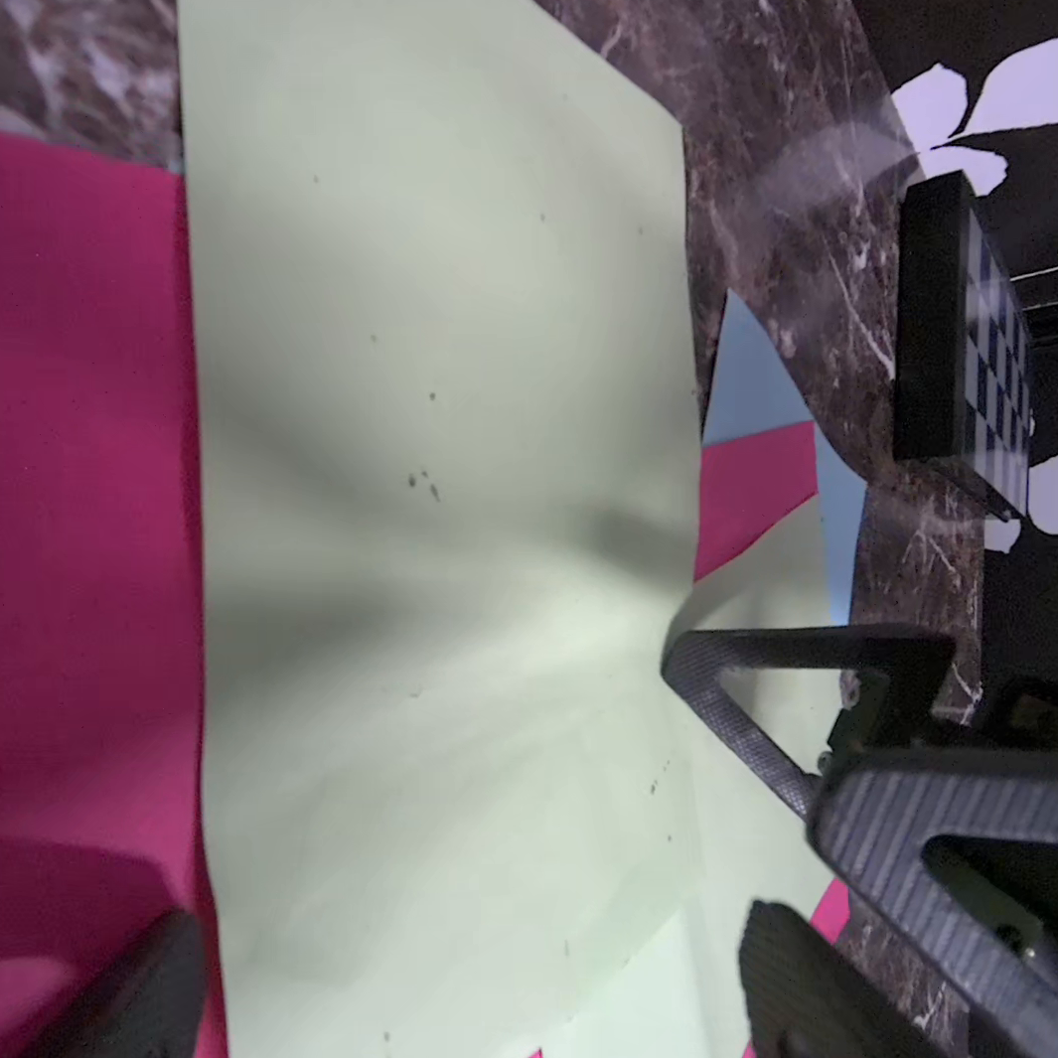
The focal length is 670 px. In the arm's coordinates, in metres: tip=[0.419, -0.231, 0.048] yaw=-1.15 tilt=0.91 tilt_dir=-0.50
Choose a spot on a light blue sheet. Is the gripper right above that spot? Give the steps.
Light blue sheet: at (755, 390)
Going straight down, the gripper lands at: (345, 871)
Error right in the image ≈ 0.169 m
Error up in the image ≈ 0.107 m
Image right, in the arm's axes = (cos(yaw), sin(yaw)) = (cos(-1.15), sin(-1.15)) = (0.408, -0.913)
Image up, in the arm's axes = (-sin(yaw), cos(yaw)) = (0.913, 0.408)
Move = error right × image right + error up × image up = 0.169 × (0.408, -0.913) + 0.107 × (0.913, 0.408) = (0.167, -0.111) m
Target = tip + move = (0.419, -0.231) + (0.167, -0.111) = (0.586, -0.342) m
Length of the move = √(0.167² + (-0.111)²) = 0.201 m
Lined up (within 0.02 m)? 0.201 ≥ 0.02, so no
